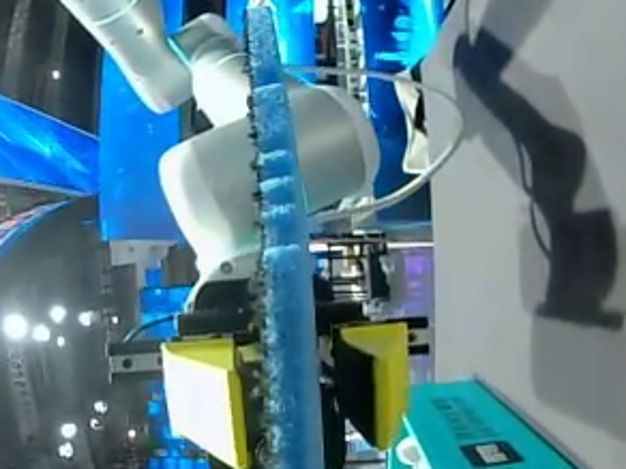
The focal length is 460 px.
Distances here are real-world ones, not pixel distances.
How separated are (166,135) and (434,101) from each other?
1.874 metres

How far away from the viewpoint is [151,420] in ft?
20.320

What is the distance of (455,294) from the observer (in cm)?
76.5

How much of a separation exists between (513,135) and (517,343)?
0.826 ft

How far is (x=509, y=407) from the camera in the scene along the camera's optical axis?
0.507m

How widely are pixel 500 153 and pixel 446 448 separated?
1.206 feet

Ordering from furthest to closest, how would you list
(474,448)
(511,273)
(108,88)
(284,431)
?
1. (108,88)
2. (511,273)
3. (474,448)
4. (284,431)

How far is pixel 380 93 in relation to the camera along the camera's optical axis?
221.1 centimetres

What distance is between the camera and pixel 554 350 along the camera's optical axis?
404 mm

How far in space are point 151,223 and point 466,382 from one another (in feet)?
6.931

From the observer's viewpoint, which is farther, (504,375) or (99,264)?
(99,264)

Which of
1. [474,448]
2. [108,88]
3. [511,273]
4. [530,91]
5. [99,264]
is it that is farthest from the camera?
[99,264]

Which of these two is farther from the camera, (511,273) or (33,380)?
(33,380)

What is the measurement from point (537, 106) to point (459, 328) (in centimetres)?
43.5

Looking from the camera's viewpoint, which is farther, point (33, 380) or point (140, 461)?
point (140, 461)

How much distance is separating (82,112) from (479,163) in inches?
245.91

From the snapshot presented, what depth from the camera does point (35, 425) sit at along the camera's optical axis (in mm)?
4559

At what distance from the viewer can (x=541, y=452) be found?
0.374 meters

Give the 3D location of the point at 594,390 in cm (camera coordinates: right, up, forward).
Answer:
(24.5, -12.7, 32.1)

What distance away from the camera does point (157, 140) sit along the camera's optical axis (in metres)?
2.382

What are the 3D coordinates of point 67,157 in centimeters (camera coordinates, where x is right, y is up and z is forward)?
(-278.1, 98.0, 461.3)

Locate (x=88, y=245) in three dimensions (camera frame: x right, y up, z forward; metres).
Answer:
(-3.229, -0.048, 6.010)

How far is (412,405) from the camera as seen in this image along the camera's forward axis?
55.9 centimetres
